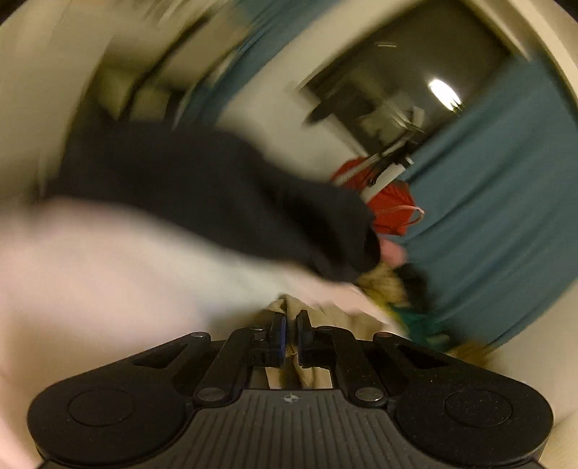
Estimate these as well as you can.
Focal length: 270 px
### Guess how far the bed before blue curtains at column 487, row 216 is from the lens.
approximately 1.30 m

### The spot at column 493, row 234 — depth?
approximately 1.32 m

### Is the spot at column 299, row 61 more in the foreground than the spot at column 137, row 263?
no

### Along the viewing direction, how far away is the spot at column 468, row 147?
approximately 1.19 m

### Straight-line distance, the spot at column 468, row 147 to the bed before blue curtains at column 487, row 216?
approximately 0.43 m

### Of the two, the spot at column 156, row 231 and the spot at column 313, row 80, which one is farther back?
the spot at column 313, row 80

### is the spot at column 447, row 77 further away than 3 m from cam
no

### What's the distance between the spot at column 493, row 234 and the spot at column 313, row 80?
approximately 1.48 m

